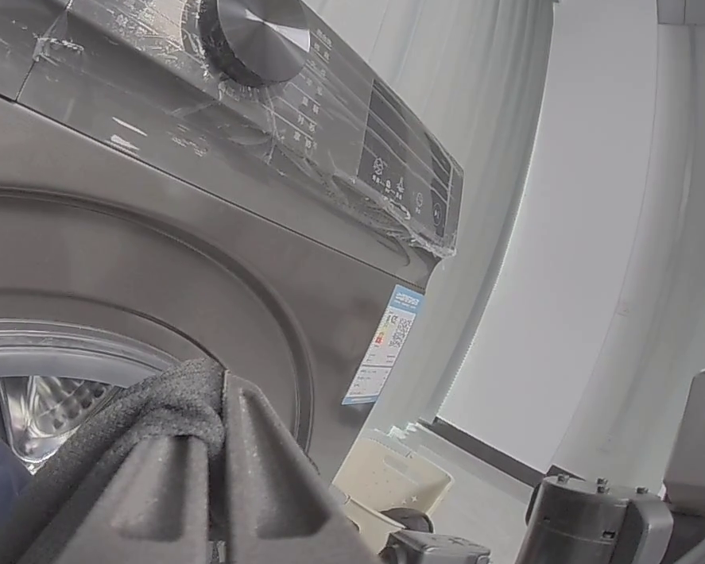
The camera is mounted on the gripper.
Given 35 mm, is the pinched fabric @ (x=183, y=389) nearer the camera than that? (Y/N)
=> N
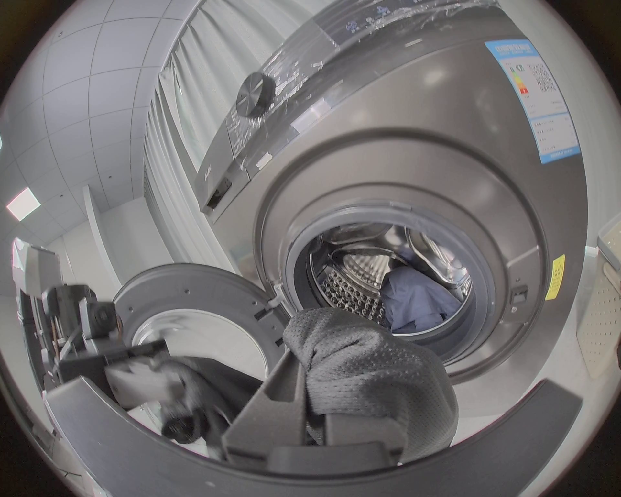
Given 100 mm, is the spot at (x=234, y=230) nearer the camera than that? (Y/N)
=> N
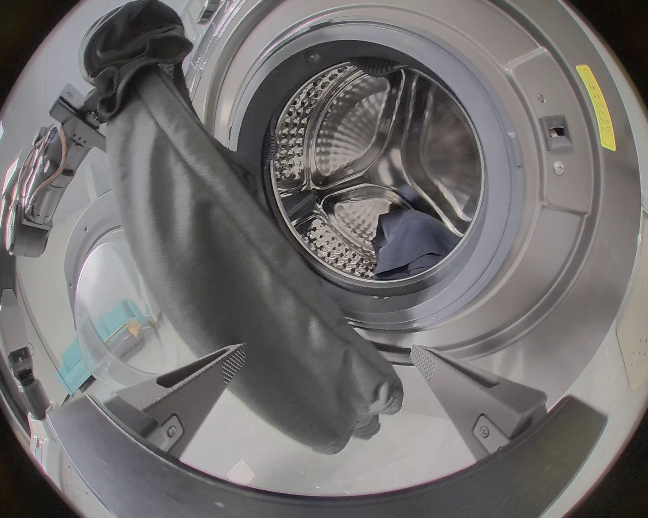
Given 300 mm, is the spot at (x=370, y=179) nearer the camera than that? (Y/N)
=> N
